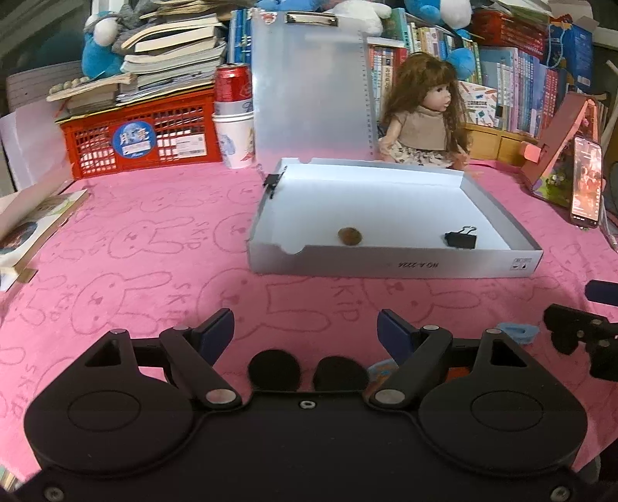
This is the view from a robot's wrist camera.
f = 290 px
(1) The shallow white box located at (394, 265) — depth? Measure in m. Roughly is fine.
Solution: 0.24 metres.
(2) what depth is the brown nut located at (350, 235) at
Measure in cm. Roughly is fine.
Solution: 29 centimetres.
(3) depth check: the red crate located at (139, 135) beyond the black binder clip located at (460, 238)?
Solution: Yes.
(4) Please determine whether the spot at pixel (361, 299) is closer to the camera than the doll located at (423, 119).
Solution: Yes.
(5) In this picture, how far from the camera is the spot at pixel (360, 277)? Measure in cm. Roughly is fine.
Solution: 25 centimetres.
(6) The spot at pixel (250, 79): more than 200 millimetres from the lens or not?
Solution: Yes.
